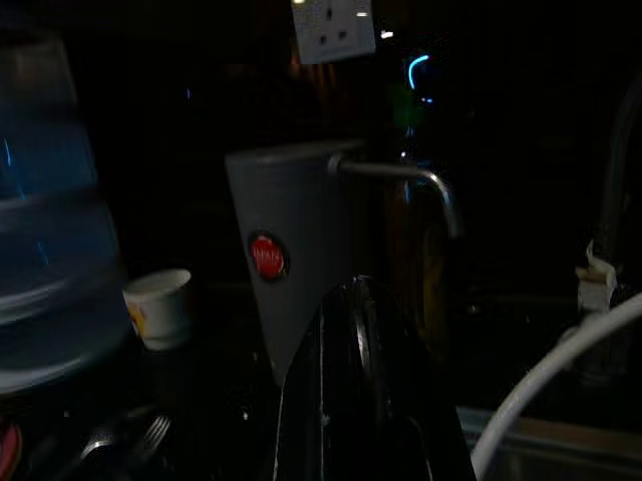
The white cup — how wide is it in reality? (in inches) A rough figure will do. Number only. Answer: 3
